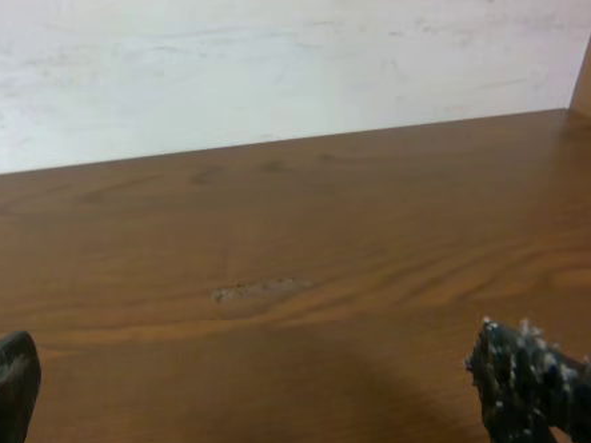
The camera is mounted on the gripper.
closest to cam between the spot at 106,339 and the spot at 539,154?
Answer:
The spot at 106,339.
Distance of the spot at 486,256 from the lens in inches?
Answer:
15.4 inches.
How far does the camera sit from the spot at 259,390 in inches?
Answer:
11.0 inches.
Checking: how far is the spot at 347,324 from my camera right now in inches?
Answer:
12.8 inches.
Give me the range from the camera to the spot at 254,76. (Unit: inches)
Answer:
22.0 inches.
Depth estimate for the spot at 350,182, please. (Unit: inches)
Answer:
20.0 inches.
